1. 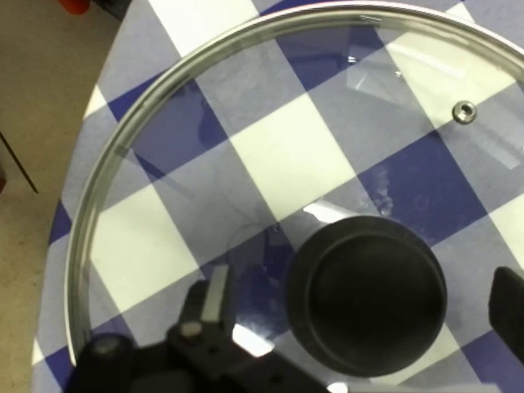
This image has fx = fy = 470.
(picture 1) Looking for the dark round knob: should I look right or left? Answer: Right.
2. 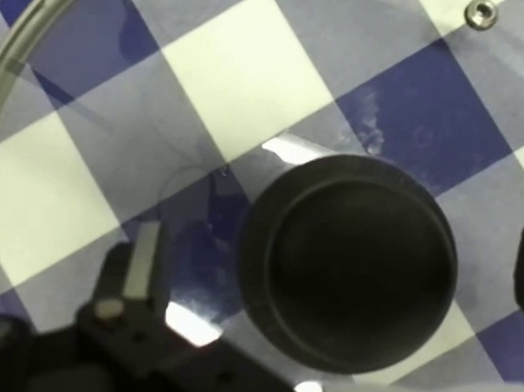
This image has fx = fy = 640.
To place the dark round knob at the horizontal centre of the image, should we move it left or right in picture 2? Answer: Left.
